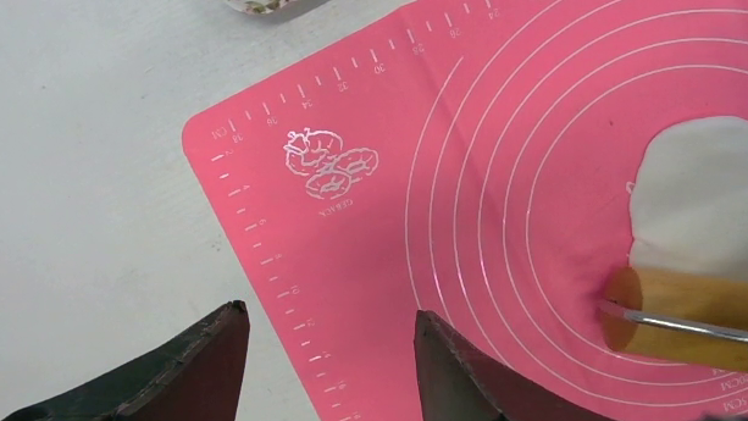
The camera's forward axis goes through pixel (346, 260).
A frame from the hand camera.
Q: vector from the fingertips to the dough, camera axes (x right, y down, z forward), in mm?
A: [180, -44, 102]
